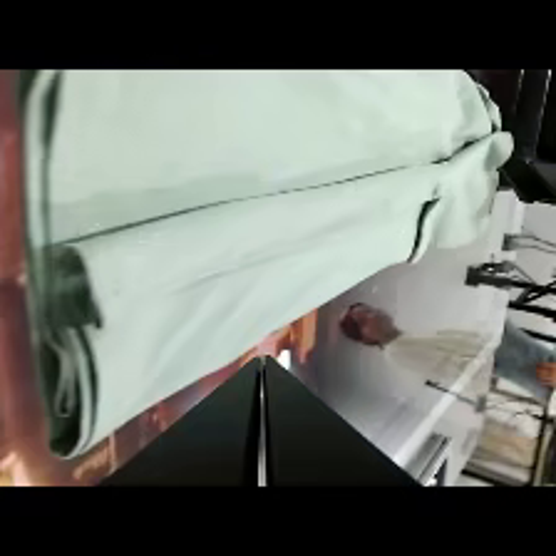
> Could you work out the distance between the surface at x=445, y=259 and the surface at x=343, y=117?
15.2in
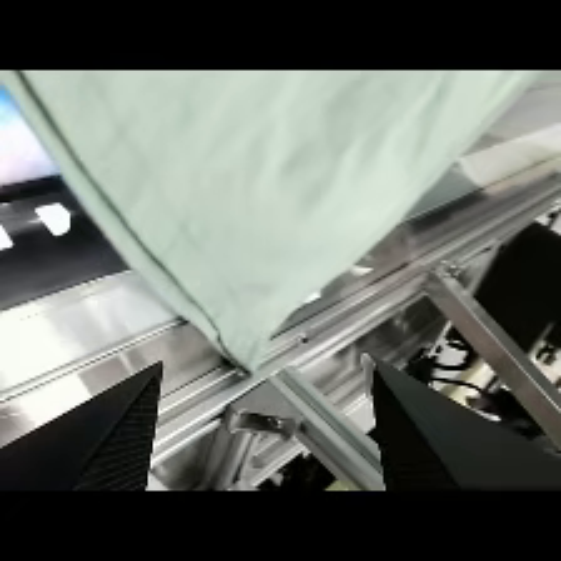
> Could you work out the distance between the surface at x=144, y=189 and the surface at x=314, y=399?
6.6in
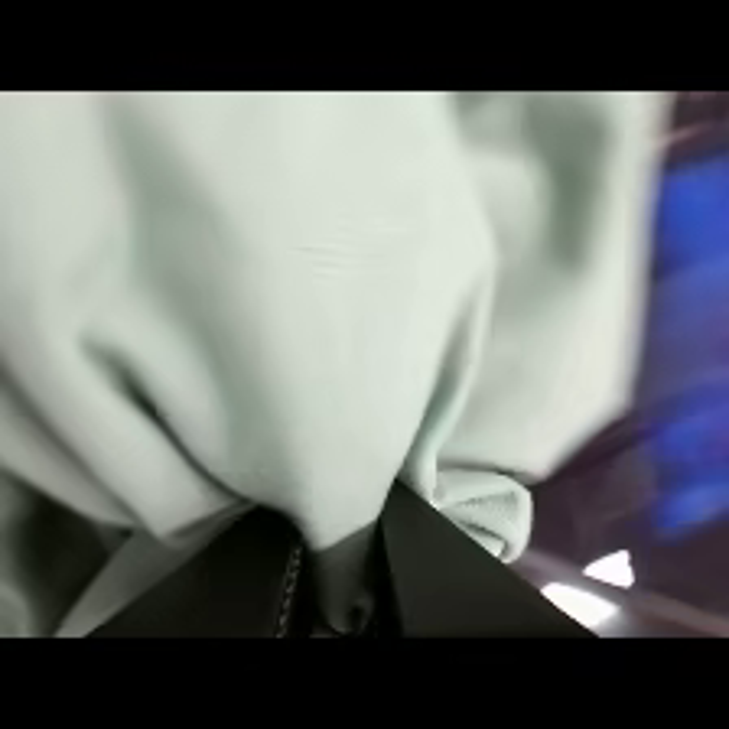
> Could you work out the distance between the surface at x=590, y=587 and the surface at x=597, y=470?
2.0in
